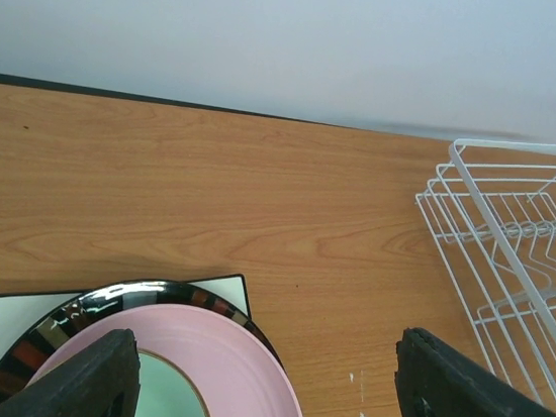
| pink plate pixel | 245,360 |
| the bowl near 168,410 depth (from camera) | 9.7 in. |
